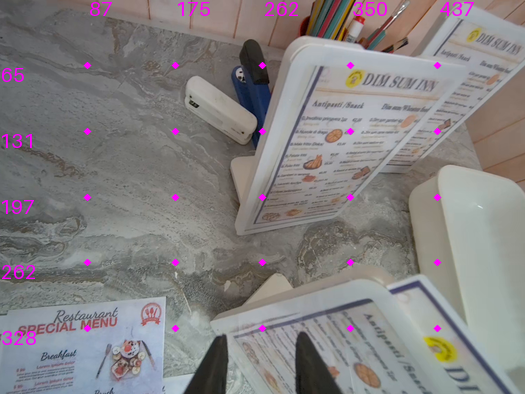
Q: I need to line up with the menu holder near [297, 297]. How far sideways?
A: Right 2.1 centimetres
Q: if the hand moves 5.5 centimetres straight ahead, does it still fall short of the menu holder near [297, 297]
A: No
